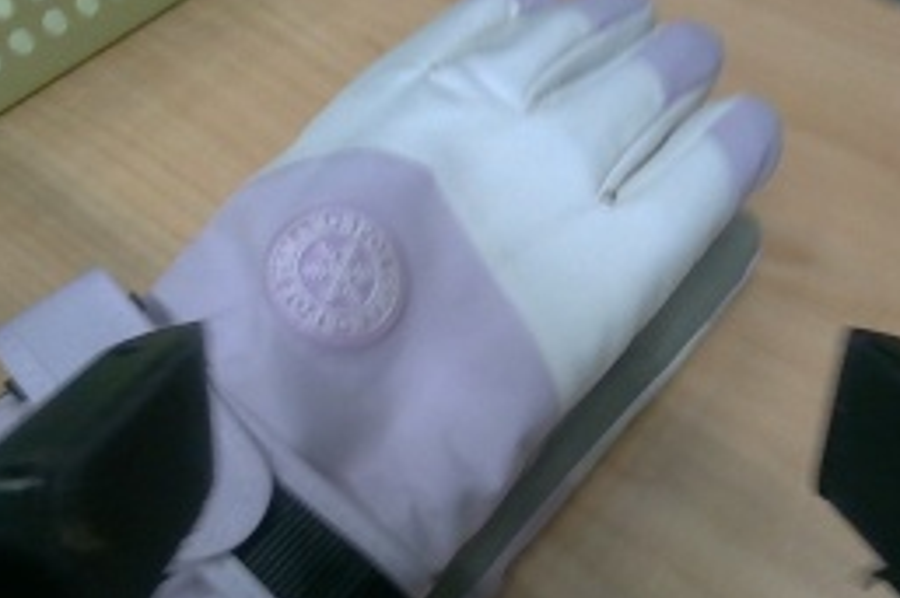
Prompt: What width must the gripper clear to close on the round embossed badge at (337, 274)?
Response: About 0.027 meters

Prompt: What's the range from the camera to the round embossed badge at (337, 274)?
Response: About 0.151 meters

